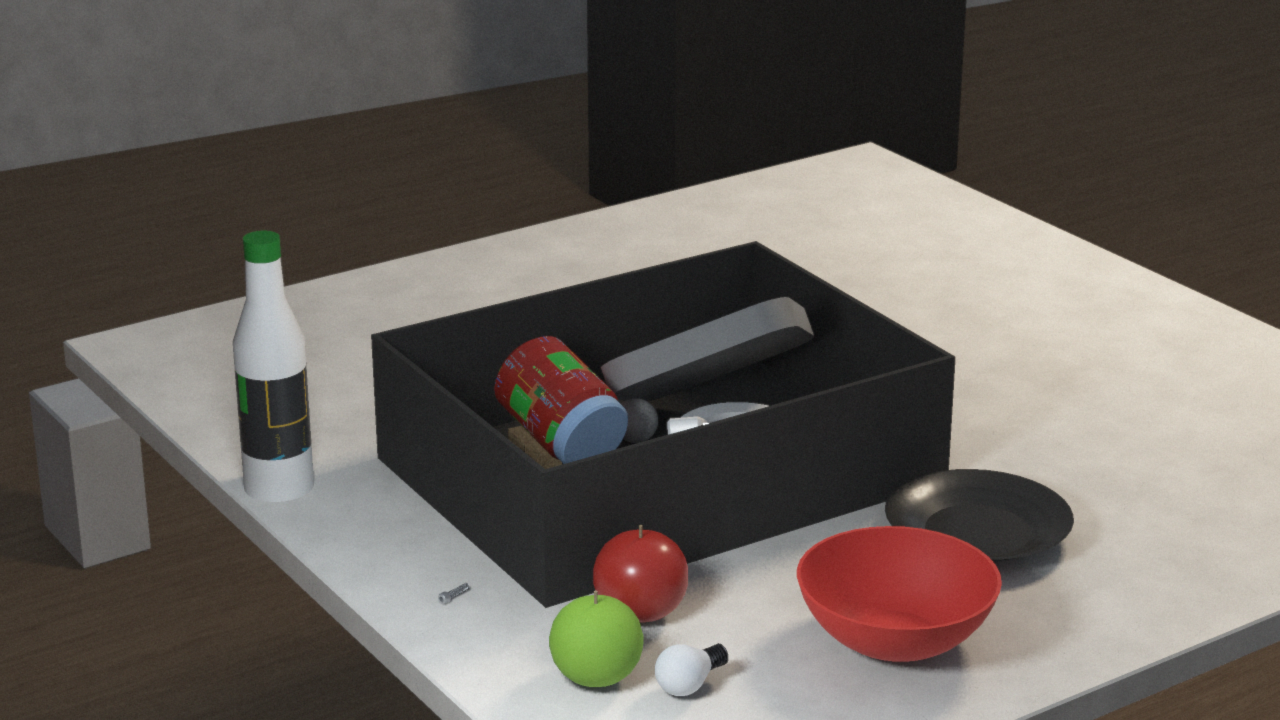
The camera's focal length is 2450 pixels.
Note to self: check how much farther the spot at pixel 343,1 is from the camera than the bowl seen at 898,590.

2.97 m

what depth is the bottle seen at 271,381 at

2.04 m

Give me the range from the camera to the plate seen at 983,510.

2.06 m

Measure the straight-line distance from the spot at pixel 1167,324 to the plate seen at 983,510.

0.45 m

Can you tell if the spot at pixel 1167,324 is closer to the camera than the tray seen at 709,350? True or false?

False

What's farther from the viewpoint: the spot at pixel 703,452 or the spot at pixel 691,397?

The spot at pixel 691,397

I want to know how far the spot at pixel 203,657 is from the camera.

3.12 m

how far away is the spot at pixel 552,294 from the camera in this shot

2.19 m

